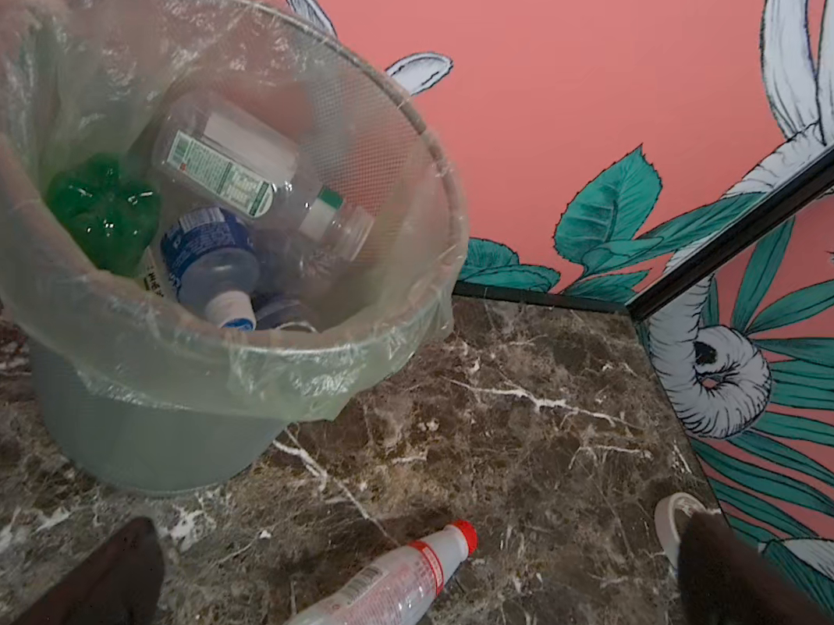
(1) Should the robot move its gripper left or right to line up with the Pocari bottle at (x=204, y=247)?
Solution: Left.
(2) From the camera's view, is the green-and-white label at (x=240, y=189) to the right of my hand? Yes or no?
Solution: No.
